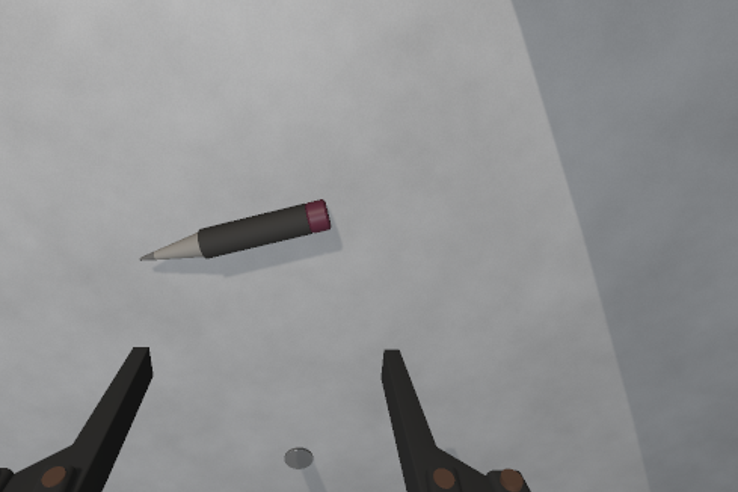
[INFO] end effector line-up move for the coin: Right by 0.007 m; down by 0.168 m.
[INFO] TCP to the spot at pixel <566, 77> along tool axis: 0.097 m.
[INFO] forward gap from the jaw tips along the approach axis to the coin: 0.100 m.
